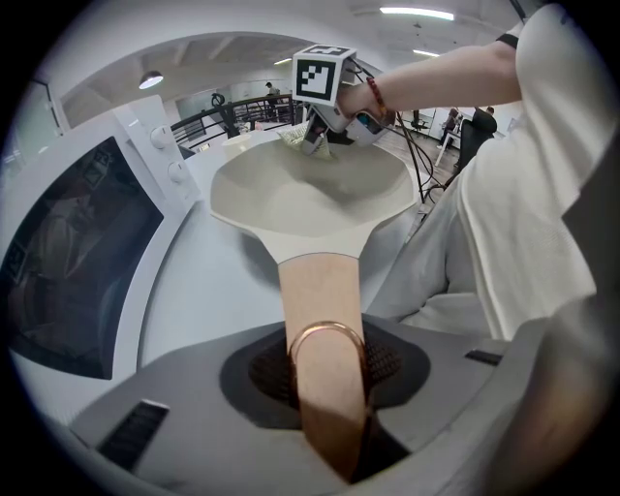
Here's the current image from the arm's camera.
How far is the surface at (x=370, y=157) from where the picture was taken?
24.3 cm.
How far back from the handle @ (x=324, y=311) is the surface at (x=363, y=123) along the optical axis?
9.0 cm.
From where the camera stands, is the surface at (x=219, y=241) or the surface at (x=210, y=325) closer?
The surface at (x=210, y=325).
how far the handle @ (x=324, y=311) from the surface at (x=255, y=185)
27.6 cm.
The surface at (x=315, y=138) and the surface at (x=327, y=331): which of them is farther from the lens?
The surface at (x=315, y=138).
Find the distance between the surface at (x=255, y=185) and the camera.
26.8 cm.
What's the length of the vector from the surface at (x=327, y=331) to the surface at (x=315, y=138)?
27.0 cm.
